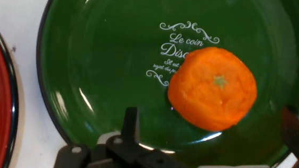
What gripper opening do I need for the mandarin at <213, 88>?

Around 59 millimeters.

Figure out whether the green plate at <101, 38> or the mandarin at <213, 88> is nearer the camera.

The mandarin.

